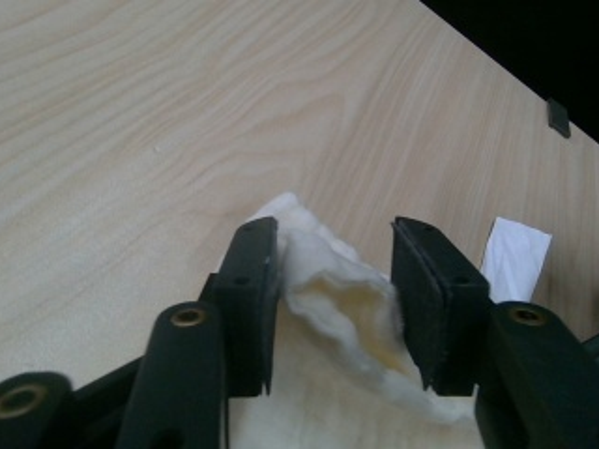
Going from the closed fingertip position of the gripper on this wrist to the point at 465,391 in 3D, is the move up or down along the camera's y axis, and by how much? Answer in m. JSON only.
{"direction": "down", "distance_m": 0.024}

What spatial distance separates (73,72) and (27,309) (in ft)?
0.316

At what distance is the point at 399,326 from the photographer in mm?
97

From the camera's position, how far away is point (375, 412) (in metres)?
0.141

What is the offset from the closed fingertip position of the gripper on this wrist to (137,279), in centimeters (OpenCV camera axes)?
(-6.0, 1.0, 1.5)

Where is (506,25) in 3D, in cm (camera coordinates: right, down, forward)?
(19.0, -18.4, 37.4)

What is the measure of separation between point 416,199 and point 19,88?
17.7cm

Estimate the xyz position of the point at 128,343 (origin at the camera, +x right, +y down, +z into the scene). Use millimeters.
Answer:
(-50, 35, 118)

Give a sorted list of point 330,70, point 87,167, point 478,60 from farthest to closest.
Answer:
1. point 478,60
2. point 330,70
3. point 87,167

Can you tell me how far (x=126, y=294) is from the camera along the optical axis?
12.5cm

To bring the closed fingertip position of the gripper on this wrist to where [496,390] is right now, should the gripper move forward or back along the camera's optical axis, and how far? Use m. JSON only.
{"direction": "back", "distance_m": 0.046}

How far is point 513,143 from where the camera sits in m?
0.287

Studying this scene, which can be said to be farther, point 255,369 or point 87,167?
point 87,167

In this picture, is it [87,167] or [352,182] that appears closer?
[87,167]

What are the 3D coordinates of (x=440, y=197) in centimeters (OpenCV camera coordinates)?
(7.6, -1.5, 21.9)

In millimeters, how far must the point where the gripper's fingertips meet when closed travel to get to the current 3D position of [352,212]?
74

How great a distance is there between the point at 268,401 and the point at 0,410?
0.278ft

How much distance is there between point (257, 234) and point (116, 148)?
0.086 metres

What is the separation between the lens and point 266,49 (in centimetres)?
21.9

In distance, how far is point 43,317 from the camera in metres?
0.112

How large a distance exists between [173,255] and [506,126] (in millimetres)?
263

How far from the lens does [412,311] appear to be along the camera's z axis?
0.295 feet

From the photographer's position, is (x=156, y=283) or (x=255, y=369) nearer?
(x=255, y=369)

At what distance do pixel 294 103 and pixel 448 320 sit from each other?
0.157m

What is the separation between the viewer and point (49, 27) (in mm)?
164

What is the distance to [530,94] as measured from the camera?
0.346 m

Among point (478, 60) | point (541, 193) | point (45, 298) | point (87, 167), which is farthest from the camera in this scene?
point (478, 60)
